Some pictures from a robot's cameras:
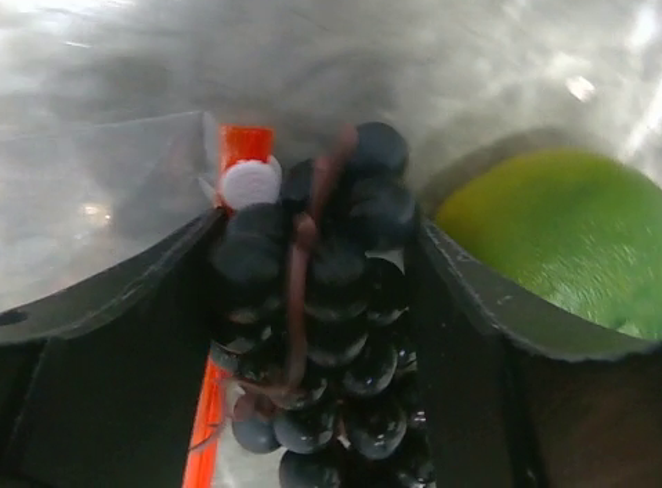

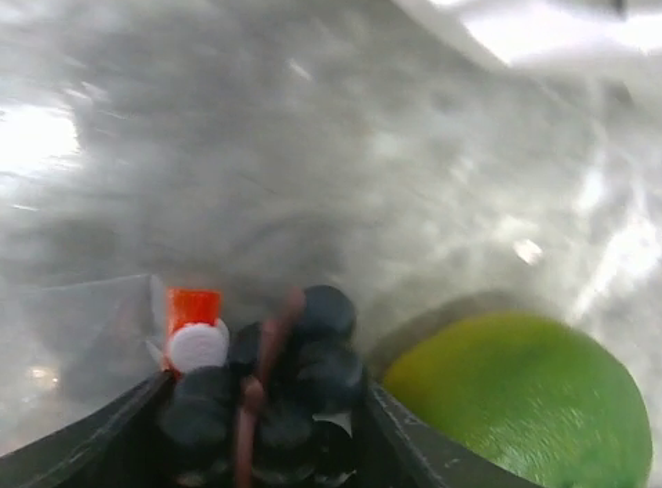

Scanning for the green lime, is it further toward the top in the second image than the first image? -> no
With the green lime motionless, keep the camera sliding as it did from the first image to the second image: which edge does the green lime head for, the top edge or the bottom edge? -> the bottom edge
